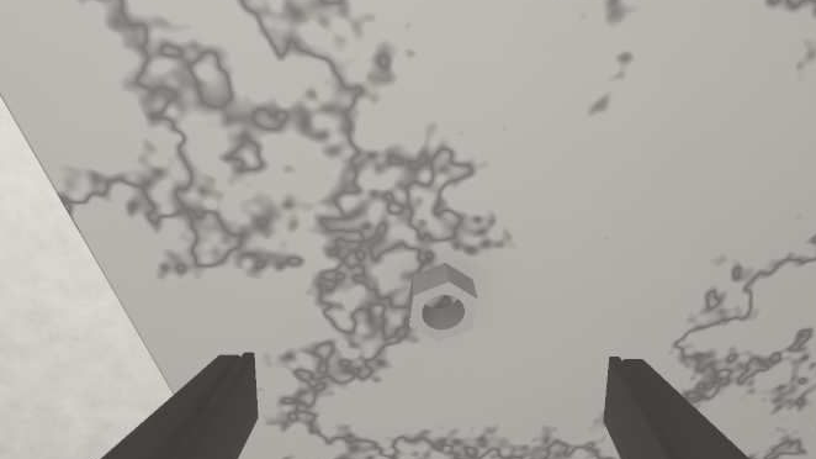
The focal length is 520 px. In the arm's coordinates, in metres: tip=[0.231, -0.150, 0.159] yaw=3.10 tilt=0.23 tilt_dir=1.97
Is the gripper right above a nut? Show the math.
Nut: pixel (444, 316)
Spot straight below the gripper: (415, 229)
Offset right in the image ≈ 0.009 m
Offset up in the image ≈ -0.029 m
Image right, in the arm's axes = (cos(yaw), sin(yaw)) = (cos(3.10), sin(3.10)) = (-0.999, 0.042)
Image up, in the arm's axes = (-sin(yaw), cos(yaw)) = (-0.042, -0.999)
Move = offset right * image right + offset up * image up = 0.009 * (-0.999, 0.042) + (-0.029) * (-0.042, -0.999) = (-0.008, 0.029) m
New position = tip + move = (0.231, -0.150) + (-0.008, 0.029) = (0.223, -0.121) m
Length of the move = sqrt((-0.008)^2 + 0.029^2) = 0.030 m
Lined up (within 0.02 m)? 0.030 >= 0.02, so no
